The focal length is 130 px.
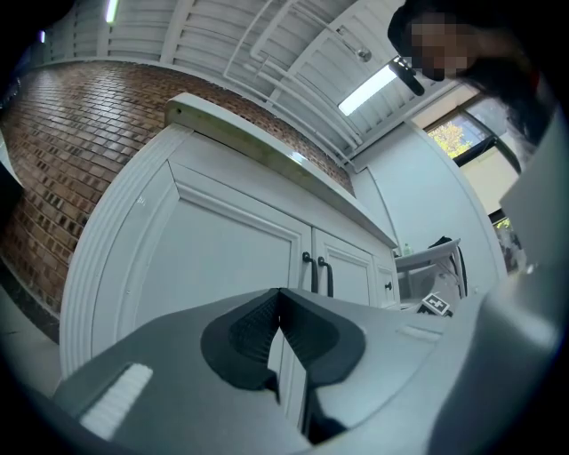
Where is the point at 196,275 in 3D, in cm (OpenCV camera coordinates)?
(-9.9, 5.7, 13.1)

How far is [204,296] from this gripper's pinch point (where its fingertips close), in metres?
0.10

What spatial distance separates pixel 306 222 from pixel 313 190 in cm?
9.2

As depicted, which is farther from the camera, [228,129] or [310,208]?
[310,208]

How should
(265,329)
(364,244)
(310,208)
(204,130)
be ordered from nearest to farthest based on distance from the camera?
(265,329), (204,130), (310,208), (364,244)

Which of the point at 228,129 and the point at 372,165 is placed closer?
the point at 228,129

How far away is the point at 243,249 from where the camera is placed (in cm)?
17.7

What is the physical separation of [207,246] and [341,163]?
259.7cm

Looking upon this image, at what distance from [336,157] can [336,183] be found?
7.268 ft

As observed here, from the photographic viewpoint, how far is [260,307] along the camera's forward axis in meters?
0.08

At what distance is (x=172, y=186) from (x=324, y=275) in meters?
0.28

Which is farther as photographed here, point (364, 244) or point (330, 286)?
point (364, 244)

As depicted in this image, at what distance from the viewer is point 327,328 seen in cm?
6.0

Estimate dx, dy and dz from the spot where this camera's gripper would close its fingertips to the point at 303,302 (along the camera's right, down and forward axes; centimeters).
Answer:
(0.5, -0.2, -2.8)

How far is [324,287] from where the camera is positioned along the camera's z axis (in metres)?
0.23

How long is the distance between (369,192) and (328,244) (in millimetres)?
2009

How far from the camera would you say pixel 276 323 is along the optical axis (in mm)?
98

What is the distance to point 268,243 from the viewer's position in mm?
203

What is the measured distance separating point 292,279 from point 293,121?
2.14m

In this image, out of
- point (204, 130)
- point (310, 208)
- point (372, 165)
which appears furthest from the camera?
point (372, 165)

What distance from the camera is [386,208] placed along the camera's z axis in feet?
4.96

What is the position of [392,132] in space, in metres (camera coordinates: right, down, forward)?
(1.809, -1.550, 1.593)

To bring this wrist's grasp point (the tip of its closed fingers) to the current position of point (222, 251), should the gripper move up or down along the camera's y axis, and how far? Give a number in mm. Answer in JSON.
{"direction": "up", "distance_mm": 20}

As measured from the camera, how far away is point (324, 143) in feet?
6.33

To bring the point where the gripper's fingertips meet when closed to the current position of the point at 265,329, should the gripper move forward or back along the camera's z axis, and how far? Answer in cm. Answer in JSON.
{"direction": "back", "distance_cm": 2.5}

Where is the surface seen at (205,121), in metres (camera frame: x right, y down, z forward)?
(-0.132, -0.178, 0.175)

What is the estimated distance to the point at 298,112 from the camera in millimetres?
1625
